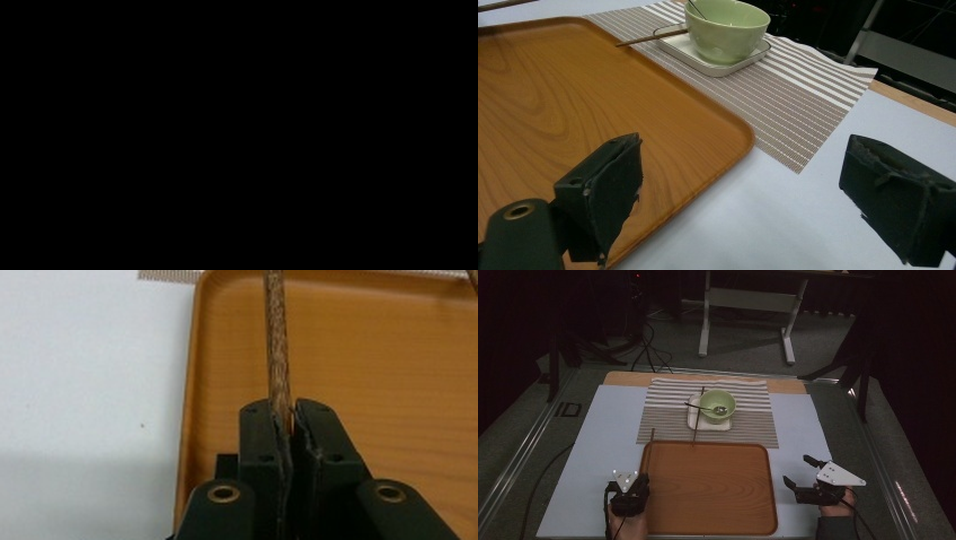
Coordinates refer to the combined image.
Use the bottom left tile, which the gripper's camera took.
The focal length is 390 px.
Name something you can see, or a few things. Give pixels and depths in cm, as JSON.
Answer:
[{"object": "chopstick", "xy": [276, 313], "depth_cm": 12.0}]

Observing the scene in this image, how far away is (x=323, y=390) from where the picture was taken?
0.561 feet

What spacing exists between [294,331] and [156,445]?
0.089m

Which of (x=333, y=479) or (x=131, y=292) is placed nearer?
(x=333, y=479)

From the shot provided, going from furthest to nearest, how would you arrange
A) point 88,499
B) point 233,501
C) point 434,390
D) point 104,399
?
point 434,390, point 104,399, point 88,499, point 233,501

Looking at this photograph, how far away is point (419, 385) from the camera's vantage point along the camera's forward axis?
181 mm

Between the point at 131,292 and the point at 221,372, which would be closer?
the point at 221,372

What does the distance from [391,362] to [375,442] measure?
5.0cm

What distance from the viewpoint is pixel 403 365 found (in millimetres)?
187

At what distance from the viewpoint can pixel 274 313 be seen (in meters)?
0.120

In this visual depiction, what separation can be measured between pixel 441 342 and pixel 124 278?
0.168m

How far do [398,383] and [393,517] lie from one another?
0.421 ft

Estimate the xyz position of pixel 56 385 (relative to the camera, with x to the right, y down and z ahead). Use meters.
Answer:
(-0.075, -0.008, 0.161)

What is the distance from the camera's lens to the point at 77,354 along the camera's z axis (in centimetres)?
17.2

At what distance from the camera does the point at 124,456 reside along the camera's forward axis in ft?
0.474

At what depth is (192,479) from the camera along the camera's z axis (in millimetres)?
134

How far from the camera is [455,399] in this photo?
0.178 metres

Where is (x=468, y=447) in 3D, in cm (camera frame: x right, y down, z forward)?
(9.8, 1.8, 16.3)
